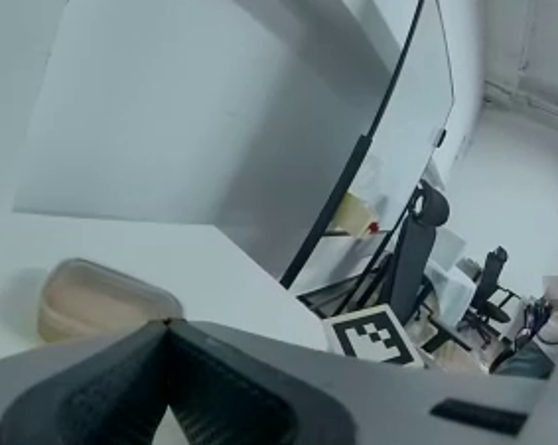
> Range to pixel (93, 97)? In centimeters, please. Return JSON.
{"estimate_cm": 51.1}
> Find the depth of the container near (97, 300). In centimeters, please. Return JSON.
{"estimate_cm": 32.0}
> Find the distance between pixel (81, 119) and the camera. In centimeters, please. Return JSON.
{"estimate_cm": 51.6}
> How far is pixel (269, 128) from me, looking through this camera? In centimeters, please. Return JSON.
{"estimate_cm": 102.7}
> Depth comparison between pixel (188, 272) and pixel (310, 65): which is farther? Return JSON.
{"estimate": "pixel (310, 65)"}
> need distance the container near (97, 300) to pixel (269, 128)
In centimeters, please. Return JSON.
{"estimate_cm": 84.9}
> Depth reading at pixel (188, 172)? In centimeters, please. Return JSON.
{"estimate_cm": 84.7}
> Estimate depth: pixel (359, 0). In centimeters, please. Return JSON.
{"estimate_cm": 80.8}
